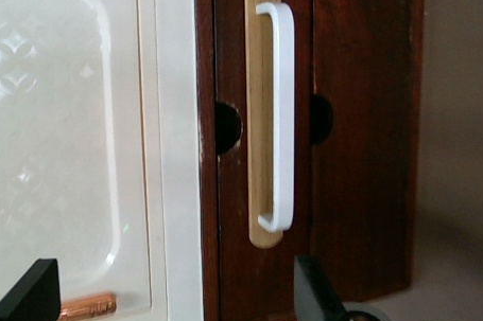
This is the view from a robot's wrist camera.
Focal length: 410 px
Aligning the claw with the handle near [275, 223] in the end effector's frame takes 6.3 cm right and 4.6 cm down.
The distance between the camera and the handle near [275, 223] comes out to 29.0 cm.
